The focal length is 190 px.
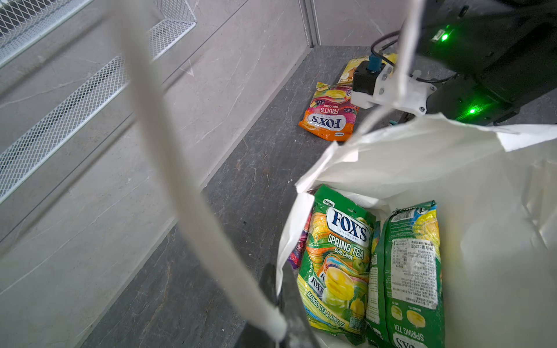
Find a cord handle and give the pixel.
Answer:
[180, 168]

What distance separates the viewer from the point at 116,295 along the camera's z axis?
44.7 centimetres

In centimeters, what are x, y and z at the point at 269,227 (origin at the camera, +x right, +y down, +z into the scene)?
(-1.8, 12.1, 40.4)

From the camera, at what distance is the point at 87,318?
0.437 m

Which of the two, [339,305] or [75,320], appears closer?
[339,305]

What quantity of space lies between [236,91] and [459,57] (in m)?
0.490

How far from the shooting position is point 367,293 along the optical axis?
208 millimetres

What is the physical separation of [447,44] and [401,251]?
16.9cm

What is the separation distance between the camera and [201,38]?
439mm

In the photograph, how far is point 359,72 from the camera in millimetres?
248

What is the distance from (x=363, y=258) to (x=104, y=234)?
50.6cm

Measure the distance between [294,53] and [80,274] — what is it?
0.794 meters

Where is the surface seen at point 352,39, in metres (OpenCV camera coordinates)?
(0.252, -0.394, 0.659)

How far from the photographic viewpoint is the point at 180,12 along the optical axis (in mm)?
318

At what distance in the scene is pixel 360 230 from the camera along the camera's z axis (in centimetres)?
22.8

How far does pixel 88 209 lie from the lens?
380mm

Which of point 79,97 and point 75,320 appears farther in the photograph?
point 75,320

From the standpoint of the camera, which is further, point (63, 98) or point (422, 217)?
point (63, 98)
